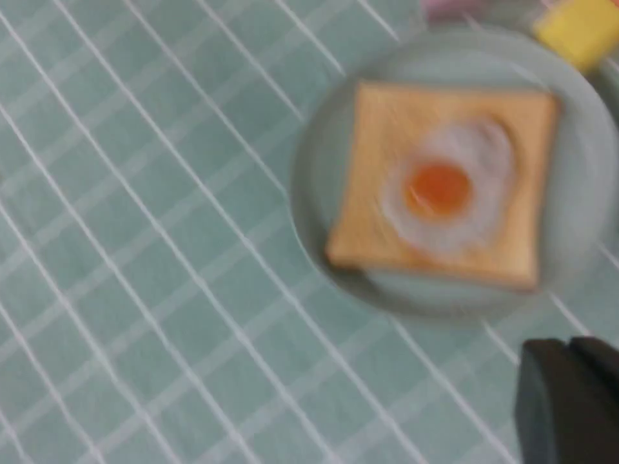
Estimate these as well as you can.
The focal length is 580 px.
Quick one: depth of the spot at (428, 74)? 367 mm.
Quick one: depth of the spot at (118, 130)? 419 mm.
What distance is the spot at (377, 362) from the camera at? 358 mm.
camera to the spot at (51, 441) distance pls 389 mm.
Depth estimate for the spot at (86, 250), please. 407 mm.
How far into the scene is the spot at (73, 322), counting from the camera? 400 mm.
